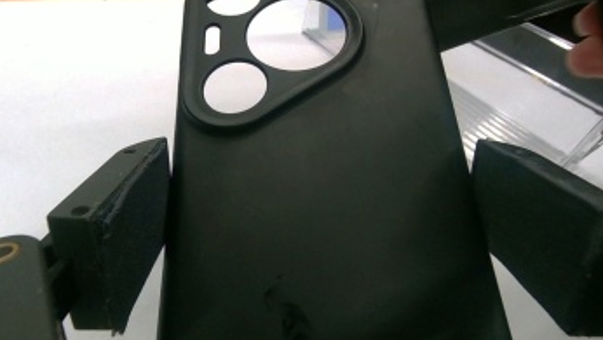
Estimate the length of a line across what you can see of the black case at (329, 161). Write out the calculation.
Actual size ~ 7.1 cm
Edge pixels: (175, 161), (464, 161)
Size in pixels = 464 - 175 = 289 px
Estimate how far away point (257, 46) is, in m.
0.338
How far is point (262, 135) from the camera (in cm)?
9.5
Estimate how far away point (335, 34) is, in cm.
38.4
